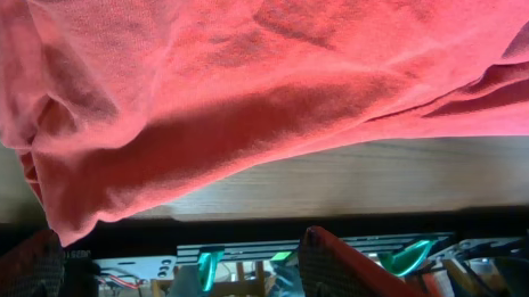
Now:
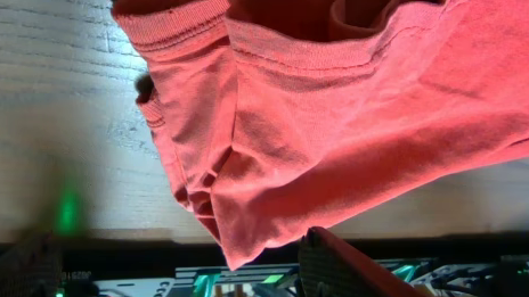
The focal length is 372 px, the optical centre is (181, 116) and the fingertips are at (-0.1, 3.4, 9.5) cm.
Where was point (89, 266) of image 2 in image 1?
[88, 246]
